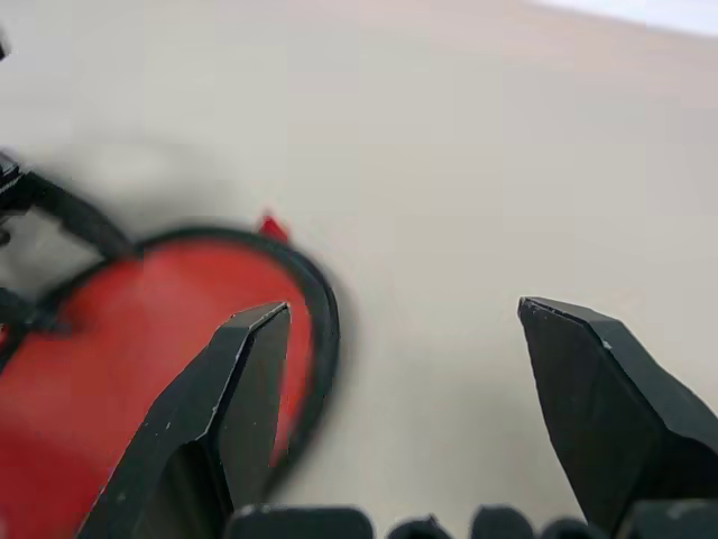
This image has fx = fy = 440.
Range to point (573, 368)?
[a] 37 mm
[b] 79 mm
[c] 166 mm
[b]
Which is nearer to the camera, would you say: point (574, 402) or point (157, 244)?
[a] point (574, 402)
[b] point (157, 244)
[a]
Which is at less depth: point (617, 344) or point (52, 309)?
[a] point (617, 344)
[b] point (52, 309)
[a]
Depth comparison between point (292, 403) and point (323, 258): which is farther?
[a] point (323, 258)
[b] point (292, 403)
[a]
